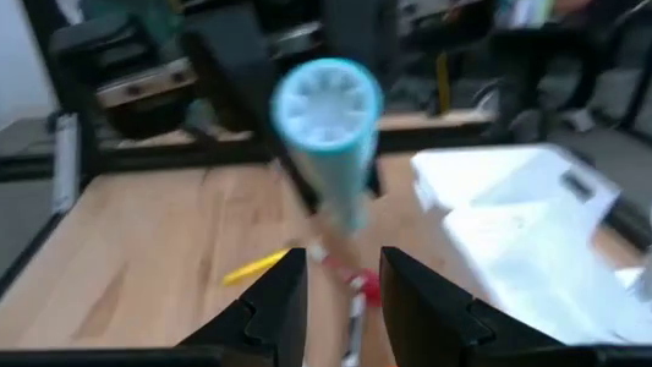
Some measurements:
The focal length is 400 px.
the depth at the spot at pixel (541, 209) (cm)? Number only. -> 42.1
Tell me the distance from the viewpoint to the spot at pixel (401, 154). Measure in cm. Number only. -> 71.7
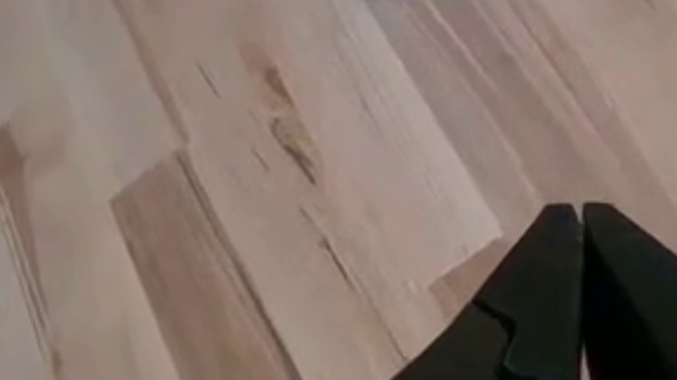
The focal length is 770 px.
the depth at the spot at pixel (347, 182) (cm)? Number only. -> 27.9
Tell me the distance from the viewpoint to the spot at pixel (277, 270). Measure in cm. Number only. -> 28.9
